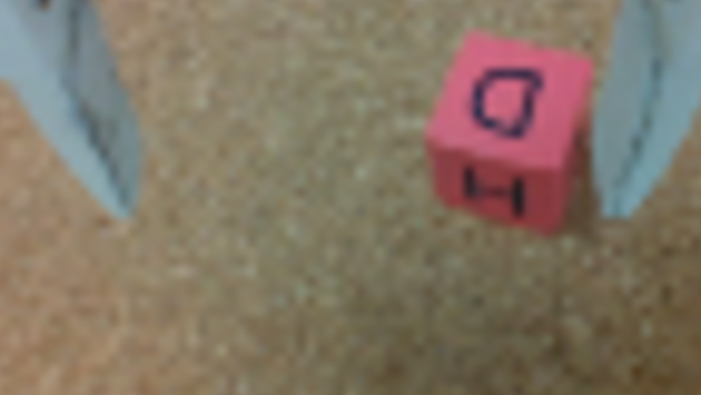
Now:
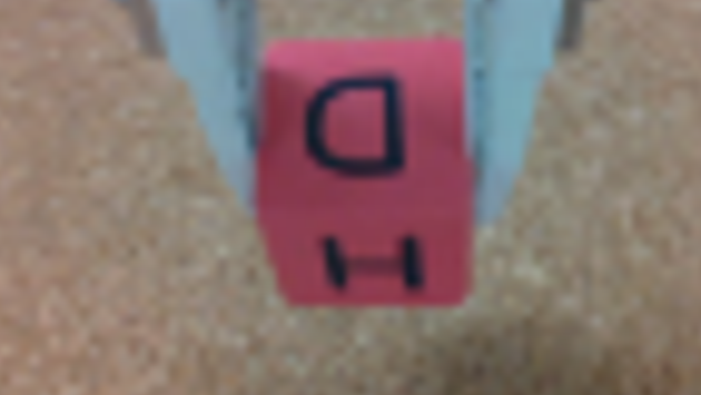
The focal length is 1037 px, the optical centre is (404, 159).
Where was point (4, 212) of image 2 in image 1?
out of view
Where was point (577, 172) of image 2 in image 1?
[414, 34]
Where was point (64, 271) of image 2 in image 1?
out of view
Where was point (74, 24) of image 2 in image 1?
out of view
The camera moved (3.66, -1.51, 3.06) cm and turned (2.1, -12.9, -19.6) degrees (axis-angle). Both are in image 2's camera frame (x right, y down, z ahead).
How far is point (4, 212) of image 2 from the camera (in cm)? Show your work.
Same point in image 1: out of view, so can't triangulate
Estimated depth ≈ 28.3 cm
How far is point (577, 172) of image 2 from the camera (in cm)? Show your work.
Same point in image 1: (414, 34)
Lens distortion: small
With the camera's turn undone = (414, 34) rotated by (-2.1, 12.9, 19.6) degrees = (684, 120)
Parallax in x = 684 − 577 = 107 px
Pixels from centre = 684 − 404 = 280 px
Depth = (focal length × move right − pixels from centre × move ahead) ÷ parallax = (1037 × 3.66 − 280 × 3.06) ÷ 107 = (3795.42 − 856.8) ÷ 107 = 2938.62 ÷ 107 = 27.5 cm
